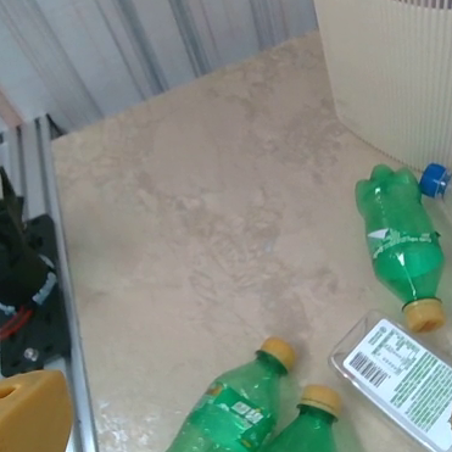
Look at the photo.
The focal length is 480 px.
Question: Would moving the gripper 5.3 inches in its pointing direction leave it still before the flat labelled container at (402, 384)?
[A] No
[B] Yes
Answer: [B] Yes

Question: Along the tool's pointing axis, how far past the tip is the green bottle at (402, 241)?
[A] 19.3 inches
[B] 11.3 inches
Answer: [B] 11.3 inches

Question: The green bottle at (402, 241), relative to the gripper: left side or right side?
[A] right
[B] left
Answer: [A] right

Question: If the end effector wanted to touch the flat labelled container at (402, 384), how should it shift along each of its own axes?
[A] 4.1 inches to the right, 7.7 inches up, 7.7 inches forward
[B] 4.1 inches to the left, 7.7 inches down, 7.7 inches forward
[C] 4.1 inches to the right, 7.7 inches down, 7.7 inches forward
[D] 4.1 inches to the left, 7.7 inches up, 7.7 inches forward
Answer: [C] 4.1 inches to the right, 7.7 inches down, 7.7 inches forward

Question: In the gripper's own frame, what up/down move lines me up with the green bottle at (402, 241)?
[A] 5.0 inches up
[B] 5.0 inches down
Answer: [B] 5.0 inches down

